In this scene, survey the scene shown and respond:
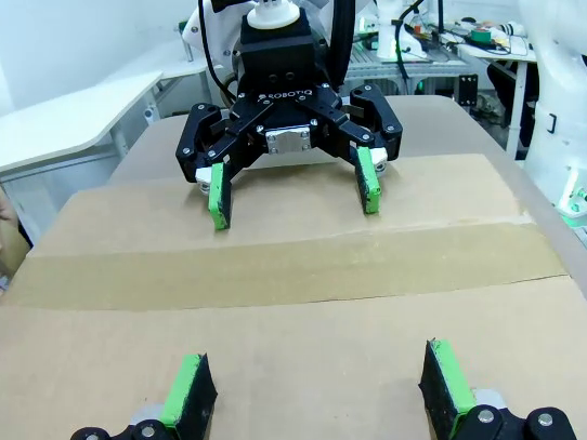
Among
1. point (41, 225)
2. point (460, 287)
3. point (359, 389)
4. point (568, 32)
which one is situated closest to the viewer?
point (359, 389)

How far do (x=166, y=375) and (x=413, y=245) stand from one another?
14.3 cm

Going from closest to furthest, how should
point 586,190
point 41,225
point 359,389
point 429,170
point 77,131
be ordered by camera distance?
point 359,389 → point 429,170 → point 586,190 → point 77,131 → point 41,225

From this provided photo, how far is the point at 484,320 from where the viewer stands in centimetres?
16.2

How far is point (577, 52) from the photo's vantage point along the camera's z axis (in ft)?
1.546

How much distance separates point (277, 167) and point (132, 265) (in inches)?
5.26

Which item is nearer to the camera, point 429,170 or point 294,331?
point 294,331

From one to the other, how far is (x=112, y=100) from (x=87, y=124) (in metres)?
0.170

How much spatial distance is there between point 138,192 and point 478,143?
47.5 centimetres

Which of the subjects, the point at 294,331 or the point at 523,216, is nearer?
the point at 294,331

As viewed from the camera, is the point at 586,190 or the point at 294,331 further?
the point at 586,190

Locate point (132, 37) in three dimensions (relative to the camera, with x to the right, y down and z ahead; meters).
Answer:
(-1.142, -1.327, 2.455)

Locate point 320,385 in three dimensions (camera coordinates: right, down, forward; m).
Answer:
(0.011, 0.065, 0.145)

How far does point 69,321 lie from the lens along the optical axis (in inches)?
7.28

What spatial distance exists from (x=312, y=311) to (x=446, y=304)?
0.064 metres

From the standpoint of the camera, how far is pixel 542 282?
175mm

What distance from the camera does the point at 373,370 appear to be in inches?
5.84

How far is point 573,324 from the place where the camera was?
15.0 centimetres

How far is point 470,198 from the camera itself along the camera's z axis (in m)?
0.242

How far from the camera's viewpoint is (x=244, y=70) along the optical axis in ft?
0.853

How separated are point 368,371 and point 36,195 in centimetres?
165.2

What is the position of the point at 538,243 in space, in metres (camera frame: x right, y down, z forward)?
(0.144, 0.012, 0.200)

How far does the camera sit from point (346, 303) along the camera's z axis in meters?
0.181
